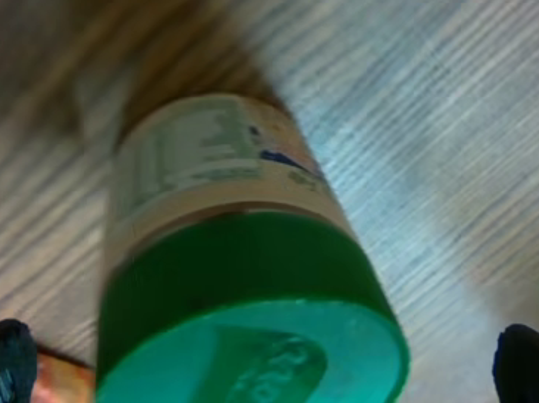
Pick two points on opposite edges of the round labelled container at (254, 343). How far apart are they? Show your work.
Actual size ≈ 5.6 cm
Edges: (108, 266), (368, 266)
Size in pixels = 368 - 108 = 260 px
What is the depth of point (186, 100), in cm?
14.5
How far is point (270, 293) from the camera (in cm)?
8.2
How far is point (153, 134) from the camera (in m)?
0.135
